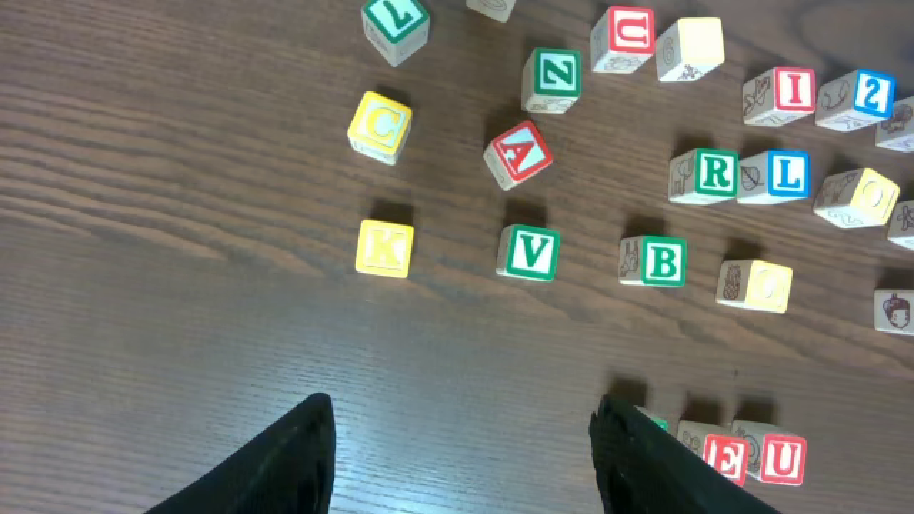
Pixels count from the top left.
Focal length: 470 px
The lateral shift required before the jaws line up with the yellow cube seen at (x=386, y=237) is 4.2 centimeters left.
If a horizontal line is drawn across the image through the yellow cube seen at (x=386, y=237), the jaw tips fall below it.
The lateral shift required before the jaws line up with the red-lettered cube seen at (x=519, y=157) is 3.5 centimeters right.
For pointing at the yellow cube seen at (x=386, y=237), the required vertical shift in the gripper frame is down.
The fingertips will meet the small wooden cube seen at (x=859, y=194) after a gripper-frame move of 26.6 centimeters right, 2.5 centimeters down and 22.3 centimeters forward.
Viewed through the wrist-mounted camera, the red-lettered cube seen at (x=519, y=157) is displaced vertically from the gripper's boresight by 0.4 centimeters up.
